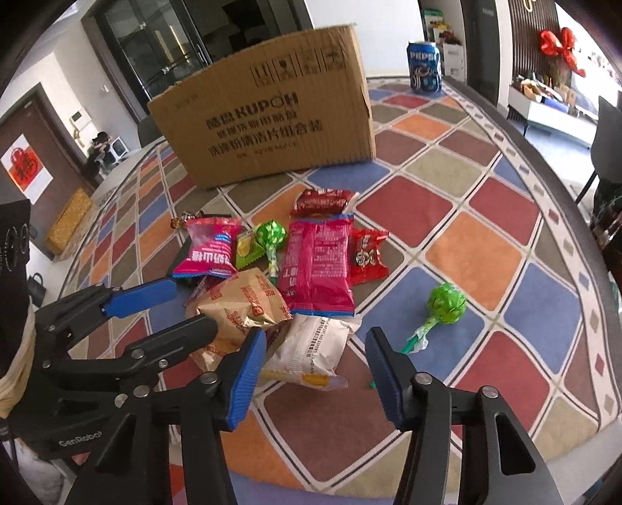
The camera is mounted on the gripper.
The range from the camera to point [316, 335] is 4.8 inches.
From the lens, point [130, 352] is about 3.2 inches away.
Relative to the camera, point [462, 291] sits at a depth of 5.6 inches.
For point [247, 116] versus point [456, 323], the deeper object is point [247, 116].
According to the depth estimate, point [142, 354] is 3.3 inches from the camera.
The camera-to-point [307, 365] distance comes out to 4.2 inches.
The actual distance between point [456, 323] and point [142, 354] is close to 6.9 inches.
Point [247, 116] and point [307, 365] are 8.8 inches apart.
